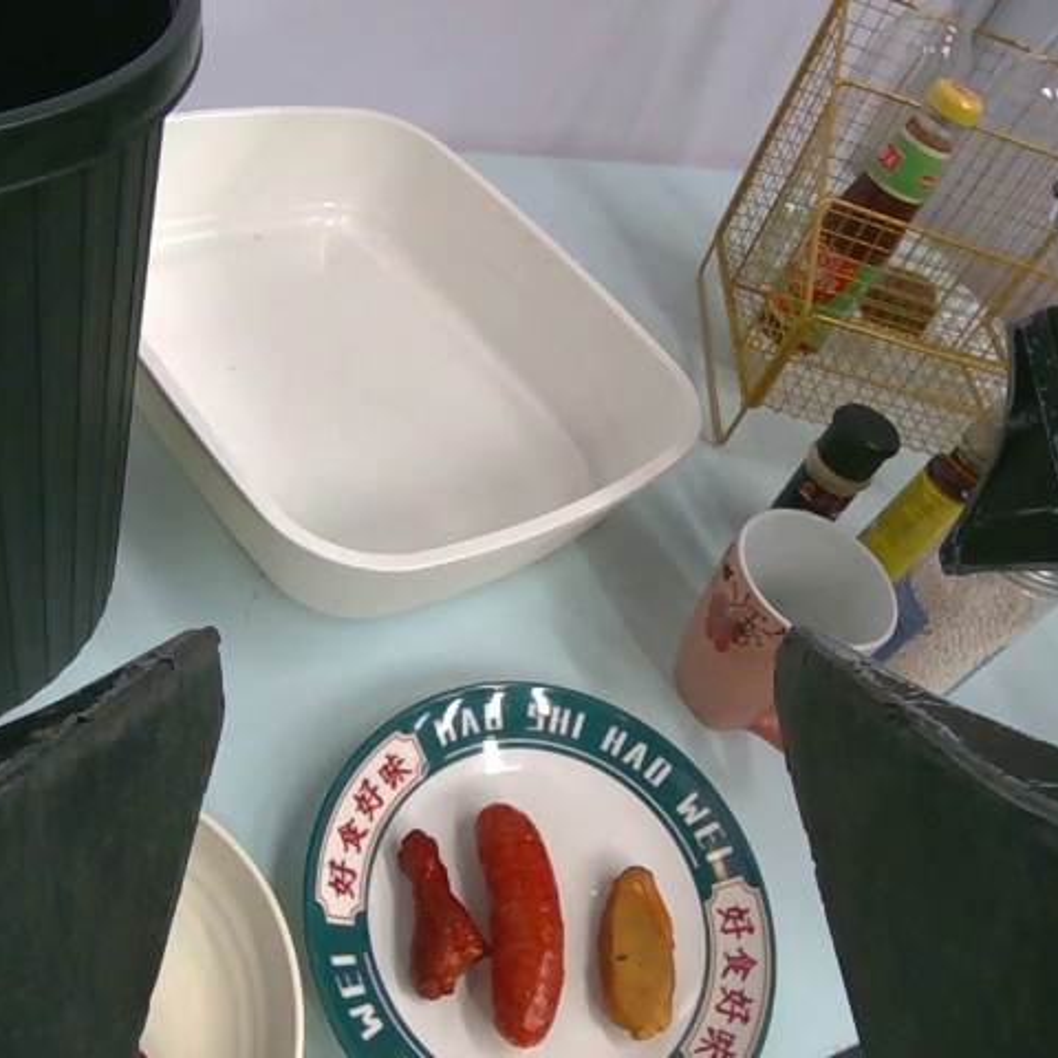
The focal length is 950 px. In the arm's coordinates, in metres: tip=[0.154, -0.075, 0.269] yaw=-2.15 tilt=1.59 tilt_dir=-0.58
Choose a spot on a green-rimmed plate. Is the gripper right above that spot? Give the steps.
Green-rimmed plate: at (523, 743)
Where the gripper would land: (304, 1055)
Offset right in the image ≈ 0.083 m
Offset up in the image ≈ 0.134 m
Image right, in the arm's axes = (cos(yaw), sin(yaw)) = (cos(-2.15), sin(-2.15)) = (-0.547, -0.837)
Image up, in the arm's axes = (-sin(yaw), cos(yaw)) = (0.837, -0.547)
Move = offset right × image right + offset up × image up = 0.083 × (-0.547, -0.837) + 0.134 × (0.837, -0.547) = (0.067, -0.143) m
Target = tip + move = (0.154, -0.075) + (0.067, -0.143) = (0.221, -0.218) m
Distance to move = √(0.067² + (-0.143)²) = 0.158 m
Lined up (within 0.02 m)? 0.158 ≥ 0.02, so no
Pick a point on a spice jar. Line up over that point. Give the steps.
Spice jar: at (860, 439)
Where the gripper would land: (304, 1055)
Offset right in the image ≈ 0.254 m
Offset up in the image ≈ 0.298 m
Image right, in the arm's axes = (cos(yaw), sin(yaw)) = (cos(-2.15), sin(-2.15)) = (-0.547, -0.837)
Image up, in the arm's axes = (-sin(yaw), cos(yaw)) = (0.837, -0.547)
Move = offset right × image right + offset up × image up = 0.254 × (-0.547, -0.837) + 0.298 × (0.837, -0.547) = (0.110, -0.376) m
Target = tip + move = (0.154, -0.075) + (0.110, -0.376) = (0.264, -0.451) m
Distance to move = √(0.110² + (-0.376)²) = 0.392 m
Lined up before the move (within 0.02 m)? 0.392 ≥ 0.02, so no
